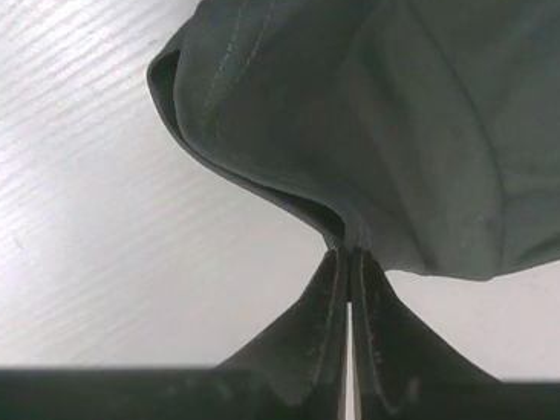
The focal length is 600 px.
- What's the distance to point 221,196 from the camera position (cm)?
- 24.1 cm
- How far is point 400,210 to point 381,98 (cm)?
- 4.9 cm
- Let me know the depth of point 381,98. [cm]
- 21.4 cm
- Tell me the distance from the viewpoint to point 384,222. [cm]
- 23.9 cm
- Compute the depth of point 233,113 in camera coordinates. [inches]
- 7.3 in
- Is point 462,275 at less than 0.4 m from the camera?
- Yes
